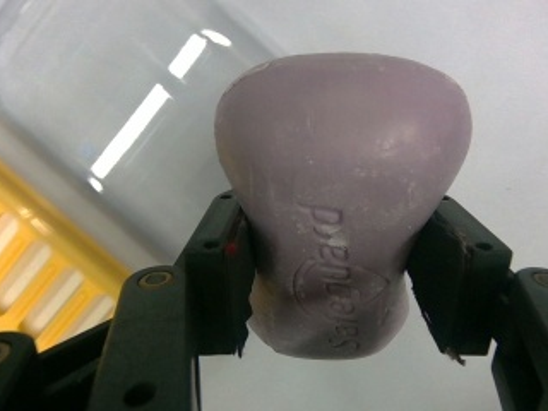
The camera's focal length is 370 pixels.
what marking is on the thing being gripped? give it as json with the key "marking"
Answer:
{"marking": "the word safeguard pressed into the surface"}
Can you tell how far the spot at (499,257) is from the camera? In cm, please. Answer in a sentence.
Answer:
The depth is 6.5 centimeters.
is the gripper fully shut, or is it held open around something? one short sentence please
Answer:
it's held partly open, closed around an object between its jaws.
The spot at (72,107) and the spot at (333,158): which of them is farther from the lens? Tell me briefly.
Answer:
Farther: the spot at (72,107)
which one is more distant the mauve soap at (343,197) or the spot at (177,98)
Answer in a sentence.
Answer:
The spot at (177,98) is the farther one.
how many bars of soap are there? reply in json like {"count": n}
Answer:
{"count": 1}
Depth to the spot at (208,238), please. In cm, please. Tell me briefly.
Answer:
Around 7.4 centimeters.
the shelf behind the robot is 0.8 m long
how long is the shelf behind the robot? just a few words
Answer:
0.8 m long
